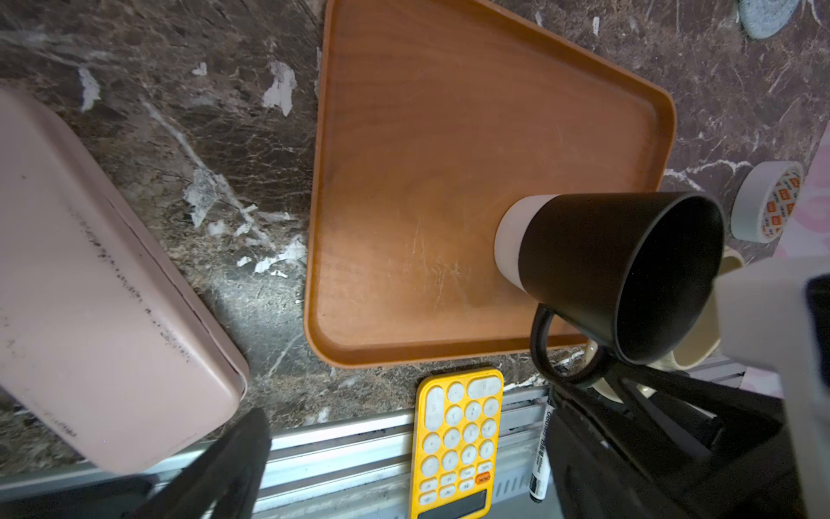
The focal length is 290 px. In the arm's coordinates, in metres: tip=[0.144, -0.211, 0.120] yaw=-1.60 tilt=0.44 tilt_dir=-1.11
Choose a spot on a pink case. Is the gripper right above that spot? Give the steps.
Pink case: at (90, 269)
Where the gripper would land: (336, 298)
Error right in the picture ≈ -0.104 m
Error up in the picture ≈ 0.038 m
Picture right, in the arm's axes = (cos(yaw), sin(yaw)) = (cos(-1.60), sin(-1.60)) = (-0.029, -1.000)
Picture up, in the arm's axes = (-sin(yaw), cos(yaw)) = (1.000, -0.029)
Move = error right * picture right + error up * picture up = -0.104 * (-0.029, -1.000) + 0.038 * (1.000, -0.029) = (0.041, 0.103) m
New position = tip + move = (0.144, -0.211) + (0.041, 0.103) = (0.185, -0.108) m
Length of the move = sqrt(0.041^2 + 0.103^2) = 0.111 m
Lined up (within 0.02 m)? 0.111 >= 0.02, so no
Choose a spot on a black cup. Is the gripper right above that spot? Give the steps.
Black cup: at (607, 251)
Where the gripper would land: (336, 298)
Error right in the picture ≈ 0.117 m
Error up in the picture ≈ 0.039 m
Picture right, in the arm's axes = (cos(yaw), sin(yaw)) = (cos(-1.60), sin(-1.60)) = (-0.029, -1.000)
Picture up, in the arm's axes = (-sin(yaw), cos(yaw)) = (1.000, -0.029)
Move = error right * picture right + error up * picture up = 0.117 * (-0.029, -1.000) + 0.039 * (1.000, -0.029) = (0.036, -0.118) m
New position = tip + move = (0.144, -0.211) + (0.036, -0.118) = (0.180, -0.329) m
Length of the move = sqrt(0.036^2 + (-0.118)^2) = 0.123 m
Lined up (within 0.02 m)? 0.123 >= 0.02, so no
